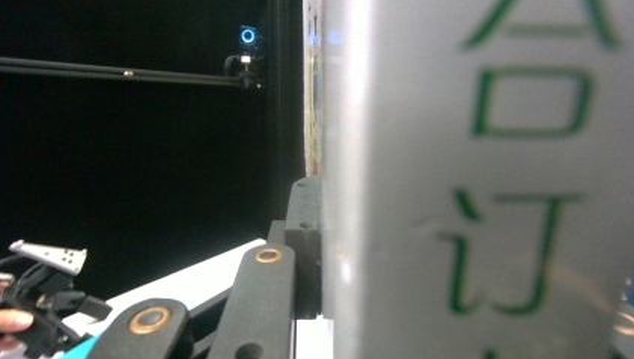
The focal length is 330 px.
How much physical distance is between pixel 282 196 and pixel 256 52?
2.289 feet

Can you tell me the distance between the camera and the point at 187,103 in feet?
4.412

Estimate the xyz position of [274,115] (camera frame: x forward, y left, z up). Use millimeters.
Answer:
(1585, 203, 310)

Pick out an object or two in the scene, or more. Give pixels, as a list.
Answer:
- book [481,180]

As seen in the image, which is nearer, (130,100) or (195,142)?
(130,100)

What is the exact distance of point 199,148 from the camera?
4.637 feet

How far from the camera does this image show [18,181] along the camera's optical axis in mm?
965

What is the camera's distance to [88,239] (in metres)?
1.128

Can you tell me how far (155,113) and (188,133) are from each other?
153mm

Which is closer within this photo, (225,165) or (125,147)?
(125,147)

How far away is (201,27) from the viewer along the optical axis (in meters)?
1.337

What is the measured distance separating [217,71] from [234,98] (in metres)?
0.139

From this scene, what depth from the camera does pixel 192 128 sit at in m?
1.374

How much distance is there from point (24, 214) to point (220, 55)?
910 mm

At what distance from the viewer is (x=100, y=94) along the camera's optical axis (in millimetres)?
1100

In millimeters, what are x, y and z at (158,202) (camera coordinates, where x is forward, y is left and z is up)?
(1306, 632, -93)

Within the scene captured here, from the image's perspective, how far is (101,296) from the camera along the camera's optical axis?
119.1cm

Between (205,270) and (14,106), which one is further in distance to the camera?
(14,106)
